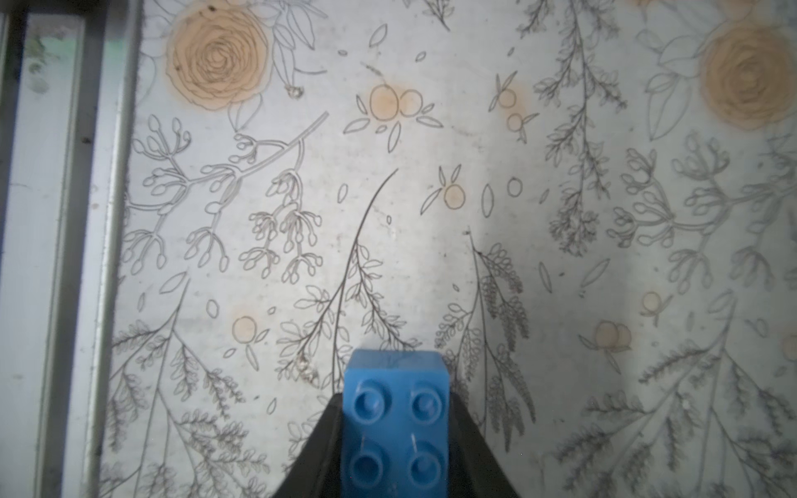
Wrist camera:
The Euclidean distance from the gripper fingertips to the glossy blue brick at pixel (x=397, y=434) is 1.5 centimetres.
